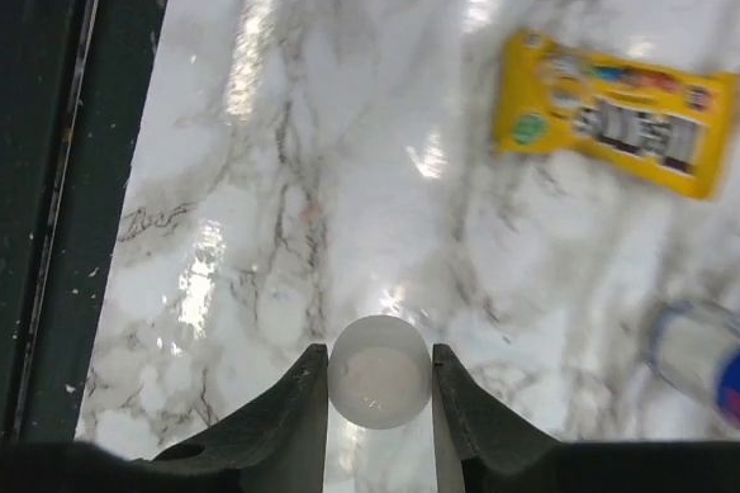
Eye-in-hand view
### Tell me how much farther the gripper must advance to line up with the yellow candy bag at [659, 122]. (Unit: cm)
~13.7 centimetres

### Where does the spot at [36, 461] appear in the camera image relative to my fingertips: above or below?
below

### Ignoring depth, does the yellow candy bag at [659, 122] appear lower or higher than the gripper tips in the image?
higher

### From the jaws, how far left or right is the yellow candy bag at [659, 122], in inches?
5.2 inches to the right

